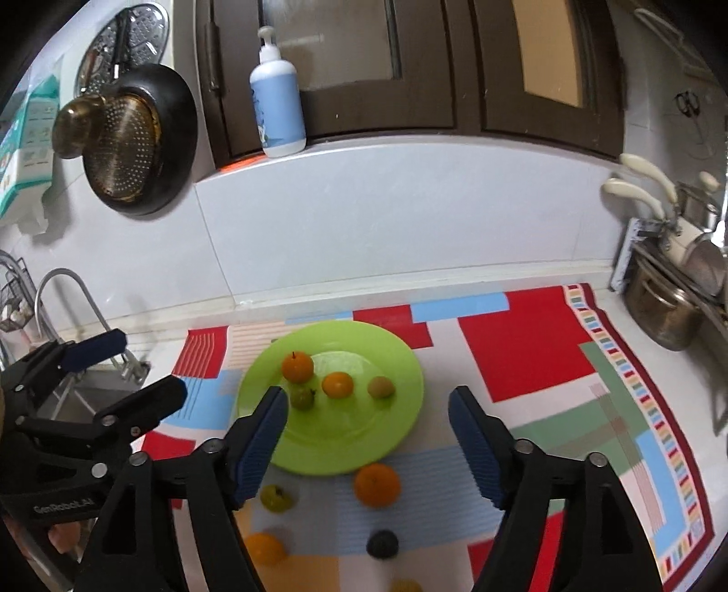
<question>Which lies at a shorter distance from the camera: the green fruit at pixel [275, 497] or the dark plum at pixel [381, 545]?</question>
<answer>The dark plum sits closer.</answer>
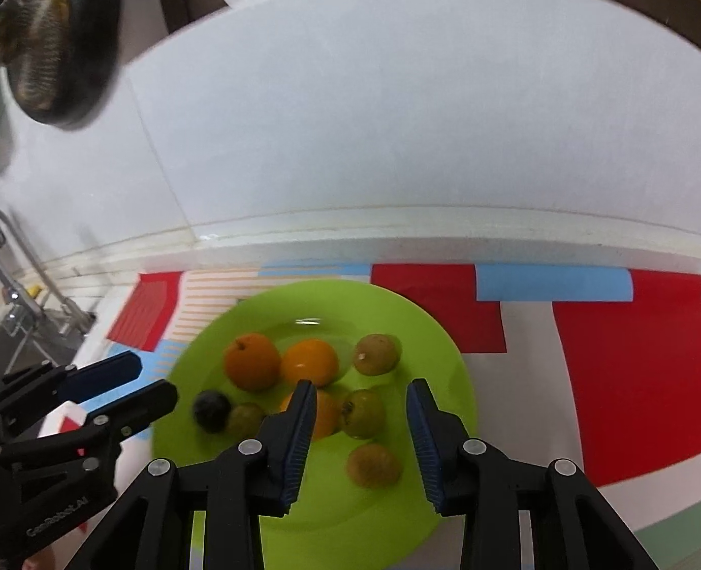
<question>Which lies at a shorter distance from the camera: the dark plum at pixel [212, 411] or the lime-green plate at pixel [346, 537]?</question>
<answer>The lime-green plate sits closer.</answer>
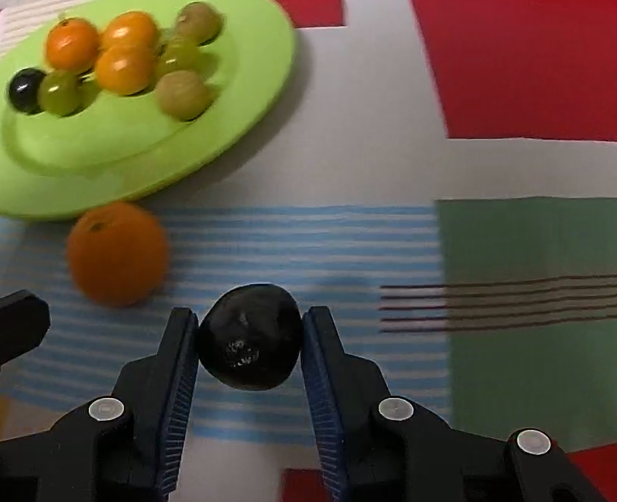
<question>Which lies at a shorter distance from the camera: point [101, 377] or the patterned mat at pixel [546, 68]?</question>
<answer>Point [101, 377] sits closer.</answer>
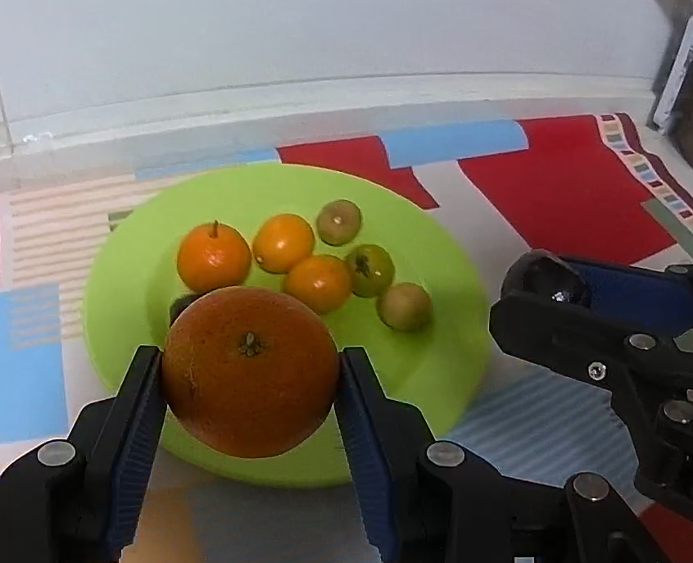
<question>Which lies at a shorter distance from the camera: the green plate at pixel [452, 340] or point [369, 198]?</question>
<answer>The green plate at pixel [452, 340] sits closer.</answer>
